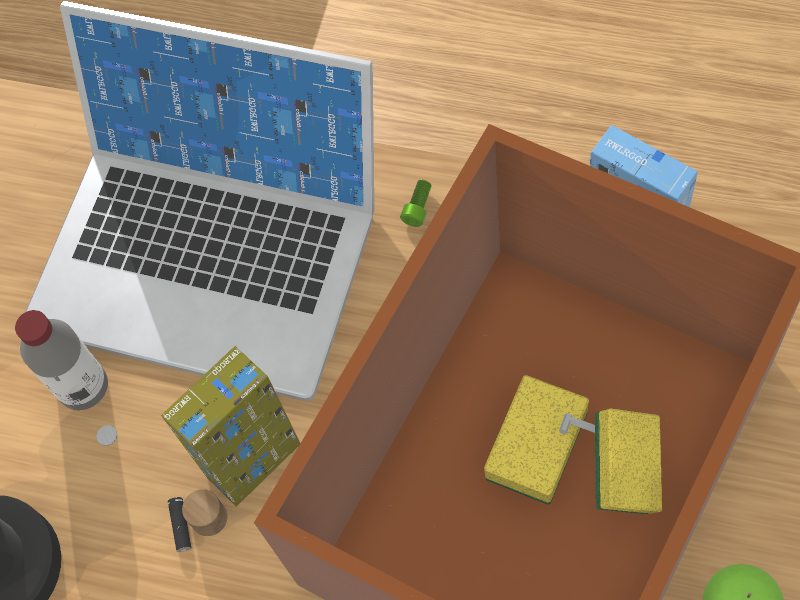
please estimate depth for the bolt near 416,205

1.38 m

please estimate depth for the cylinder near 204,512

1.26 m

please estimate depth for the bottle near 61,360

1.25 m

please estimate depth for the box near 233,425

1.16 m

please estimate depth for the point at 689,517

1.03 m

